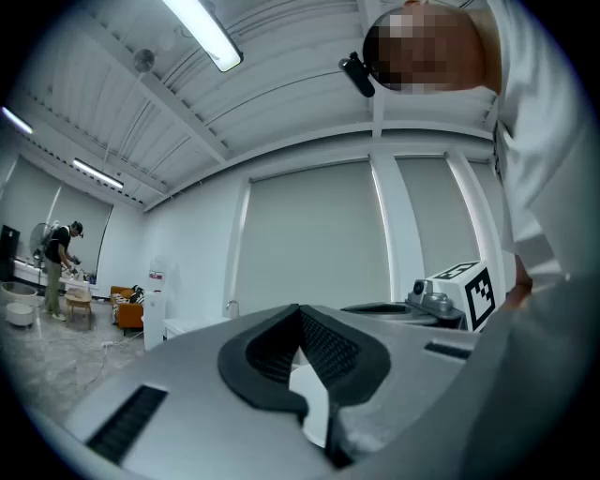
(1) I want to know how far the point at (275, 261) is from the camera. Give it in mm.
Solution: 1503
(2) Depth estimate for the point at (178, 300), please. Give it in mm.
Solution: 1644
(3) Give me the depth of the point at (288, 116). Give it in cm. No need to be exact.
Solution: 137
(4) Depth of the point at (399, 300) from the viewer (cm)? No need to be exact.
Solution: 90
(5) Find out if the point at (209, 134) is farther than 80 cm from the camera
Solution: yes
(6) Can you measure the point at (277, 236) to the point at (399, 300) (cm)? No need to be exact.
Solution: 132
